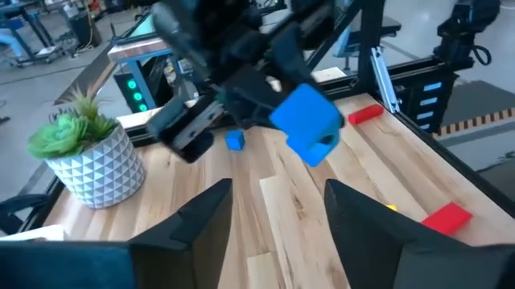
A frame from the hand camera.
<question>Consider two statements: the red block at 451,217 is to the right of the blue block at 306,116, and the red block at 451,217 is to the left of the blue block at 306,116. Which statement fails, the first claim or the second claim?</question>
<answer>the second claim</answer>
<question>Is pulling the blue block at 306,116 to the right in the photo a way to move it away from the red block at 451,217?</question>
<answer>no</answer>
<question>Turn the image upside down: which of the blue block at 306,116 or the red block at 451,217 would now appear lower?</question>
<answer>the blue block</answer>
